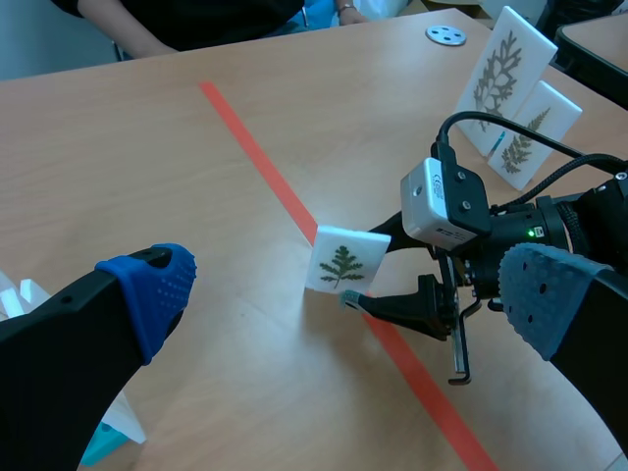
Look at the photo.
1. What's the distance to the point at column 75, row 90 from the camera position? (Unit: mm)
483
2. What's the distance to the point at column 248, row 160 from the camera position? (Unit: mm)
439
3. What's the distance to the point at column 560, row 161 from the camera position? (Unit: mm)
498
4. What's the distance to the point at column 73, row 280 from the camera position? (Unit: mm)
332
5. What's the distance to the point at column 181, row 145 from the camera position? (Unit: mm)
443
6. What's the distance to the point at column 233, row 131 from the camera position? (Unit: mm)
466
7. What's the distance from my viewpoint to the point at column 543, row 258? (Unit: mm)
93
